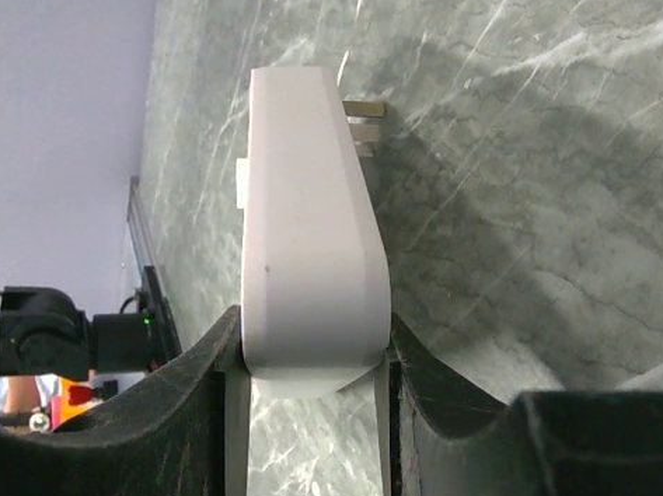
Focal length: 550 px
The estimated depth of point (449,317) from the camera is 17.5 centimeters.
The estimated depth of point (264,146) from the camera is 14.7 centimeters.
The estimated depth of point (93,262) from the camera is 82.6 centimeters.
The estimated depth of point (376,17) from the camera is 21.8 centimeters.
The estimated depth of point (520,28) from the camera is 15.1 centimeters.
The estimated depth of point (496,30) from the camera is 15.9 centimeters.
